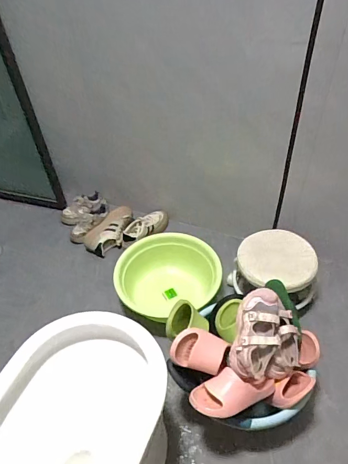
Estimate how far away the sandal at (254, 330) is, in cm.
94.6
